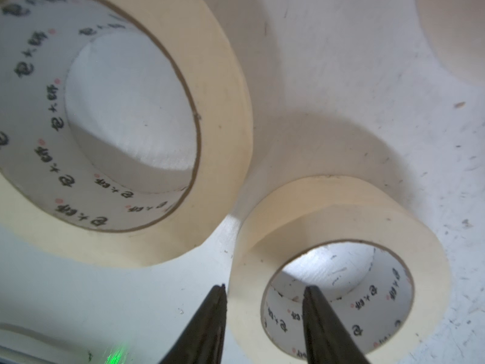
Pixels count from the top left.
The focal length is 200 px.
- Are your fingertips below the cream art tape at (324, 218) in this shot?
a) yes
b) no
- a
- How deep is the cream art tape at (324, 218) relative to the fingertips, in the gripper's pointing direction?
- 0.3 inches.
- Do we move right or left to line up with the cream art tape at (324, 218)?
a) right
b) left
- a
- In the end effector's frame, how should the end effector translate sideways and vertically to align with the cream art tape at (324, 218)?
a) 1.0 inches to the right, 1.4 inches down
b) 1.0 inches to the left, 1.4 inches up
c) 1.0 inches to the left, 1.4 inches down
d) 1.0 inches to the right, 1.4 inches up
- d
